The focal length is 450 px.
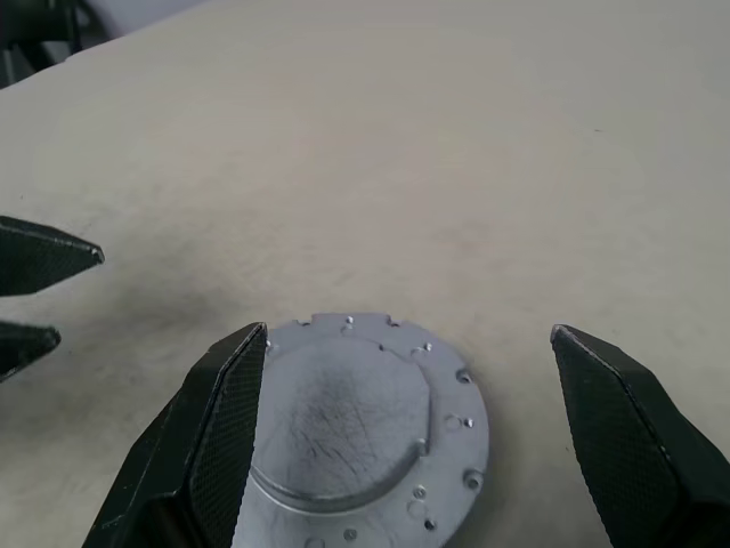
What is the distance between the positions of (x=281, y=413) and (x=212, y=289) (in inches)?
4.51

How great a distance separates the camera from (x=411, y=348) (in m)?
0.140

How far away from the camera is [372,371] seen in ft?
0.429

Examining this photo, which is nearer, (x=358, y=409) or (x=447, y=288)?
(x=358, y=409)

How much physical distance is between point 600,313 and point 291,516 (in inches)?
5.35

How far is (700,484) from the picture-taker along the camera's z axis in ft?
0.196

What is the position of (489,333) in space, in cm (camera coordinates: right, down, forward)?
(5.1, 2.3, 17.4)

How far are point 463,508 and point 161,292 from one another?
0.177 m

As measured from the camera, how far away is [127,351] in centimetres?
20.1

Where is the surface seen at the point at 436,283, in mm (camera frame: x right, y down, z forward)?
(34, 4, 200)

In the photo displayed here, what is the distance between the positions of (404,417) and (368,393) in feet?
0.039

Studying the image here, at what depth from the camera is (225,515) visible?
0.070 metres

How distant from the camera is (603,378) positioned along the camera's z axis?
0.264 ft

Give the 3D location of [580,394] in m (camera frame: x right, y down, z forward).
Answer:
(0.044, 0.024, 0.090)

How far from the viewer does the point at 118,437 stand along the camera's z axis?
172 millimetres

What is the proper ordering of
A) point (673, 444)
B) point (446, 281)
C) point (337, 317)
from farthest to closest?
point (446, 281) → point (337, 317) → point (673, 444)

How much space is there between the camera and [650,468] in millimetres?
66

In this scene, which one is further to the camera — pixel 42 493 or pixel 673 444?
pixel 42 493

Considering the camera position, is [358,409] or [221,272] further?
[221,272]

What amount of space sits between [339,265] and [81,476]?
0.438 ft

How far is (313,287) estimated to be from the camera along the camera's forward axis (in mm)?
211

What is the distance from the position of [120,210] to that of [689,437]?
0.312 meters

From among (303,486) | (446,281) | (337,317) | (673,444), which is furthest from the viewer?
(446,281)
